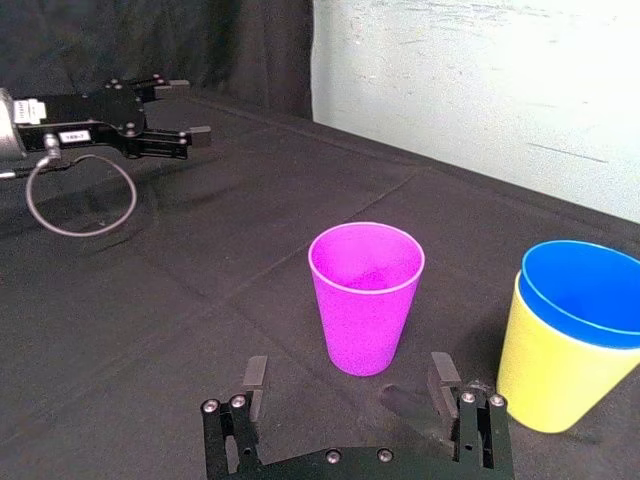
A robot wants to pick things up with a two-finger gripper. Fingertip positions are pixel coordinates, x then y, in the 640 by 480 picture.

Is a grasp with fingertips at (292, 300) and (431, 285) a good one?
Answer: Yes

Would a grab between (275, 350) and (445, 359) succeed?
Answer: No

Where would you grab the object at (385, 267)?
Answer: [[292, 287], [436, 298]]

